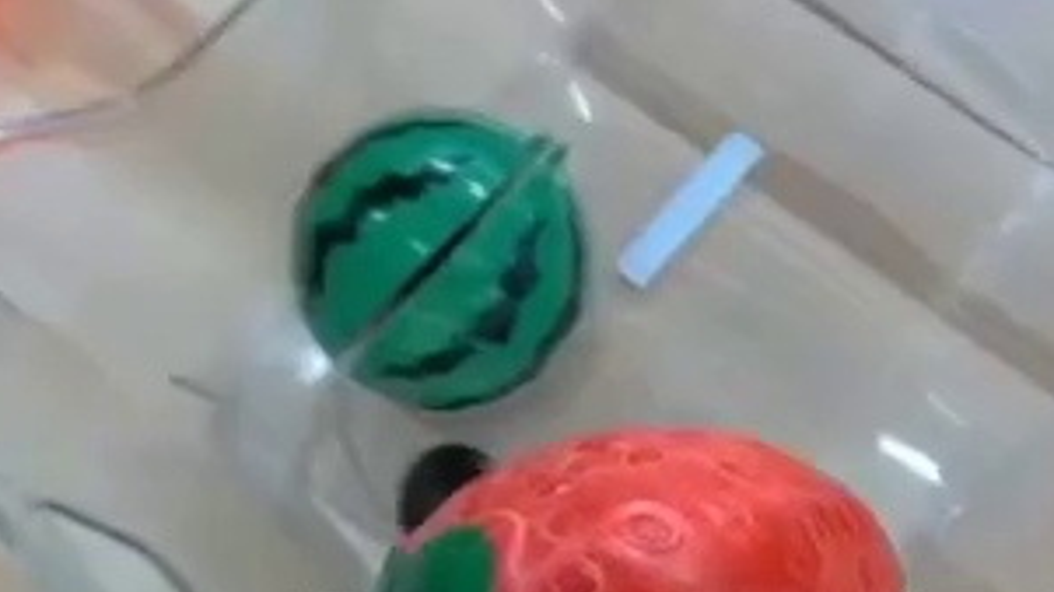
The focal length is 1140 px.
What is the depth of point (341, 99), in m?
0.28
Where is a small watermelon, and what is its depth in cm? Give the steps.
Position in the image: (439, 215)
Endpoints: (439, 113), (439, 408)
Size in the image = 408 - 113 = 295 px
Physical size ≈ 5.7 cm
Distance = focal length × physical size / size in the image = 1140 × 5.7 / 295 = 22.0 cm
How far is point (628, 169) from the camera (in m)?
0.27
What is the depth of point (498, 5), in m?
0.28
